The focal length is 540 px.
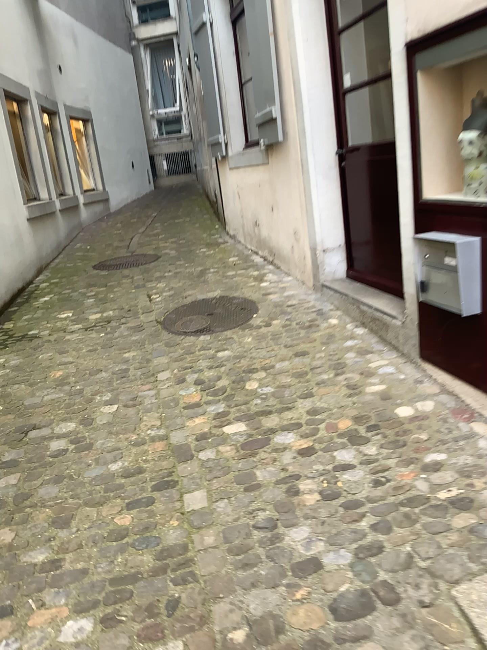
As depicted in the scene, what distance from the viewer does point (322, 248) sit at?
3.92m

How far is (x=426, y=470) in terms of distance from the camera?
2053 mm

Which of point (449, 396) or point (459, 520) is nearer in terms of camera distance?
point (459, 520)

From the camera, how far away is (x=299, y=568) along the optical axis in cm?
172

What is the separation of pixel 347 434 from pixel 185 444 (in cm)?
72

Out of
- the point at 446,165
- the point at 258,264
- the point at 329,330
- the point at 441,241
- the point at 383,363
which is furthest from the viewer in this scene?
the point at 258,264

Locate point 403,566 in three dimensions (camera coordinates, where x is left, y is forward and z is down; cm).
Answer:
(-50, 167, 77)

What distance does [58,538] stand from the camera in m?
1.99

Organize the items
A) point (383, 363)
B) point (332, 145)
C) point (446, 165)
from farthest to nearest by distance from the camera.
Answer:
point (332, 145)
point (383, 363)
point (446, 165)

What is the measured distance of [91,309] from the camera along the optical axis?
4320mm

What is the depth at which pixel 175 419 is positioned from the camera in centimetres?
264

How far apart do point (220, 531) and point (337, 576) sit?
17.6 inches

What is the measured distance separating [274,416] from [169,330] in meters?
1.37

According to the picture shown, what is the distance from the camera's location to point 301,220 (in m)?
4.03

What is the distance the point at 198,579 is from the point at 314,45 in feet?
10.6

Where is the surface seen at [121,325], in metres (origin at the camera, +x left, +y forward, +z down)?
(0.87, 3.92, 0.05)

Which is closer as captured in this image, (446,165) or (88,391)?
(446,165)

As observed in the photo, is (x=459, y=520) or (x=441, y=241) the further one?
(x=441, y=241)

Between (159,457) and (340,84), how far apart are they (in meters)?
2.69

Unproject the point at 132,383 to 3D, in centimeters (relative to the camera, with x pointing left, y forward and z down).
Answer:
(62, 305, 37)

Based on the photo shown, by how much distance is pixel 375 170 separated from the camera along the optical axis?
10.9ft

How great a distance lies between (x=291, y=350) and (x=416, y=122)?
1381 mm

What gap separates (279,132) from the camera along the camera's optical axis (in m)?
4.16
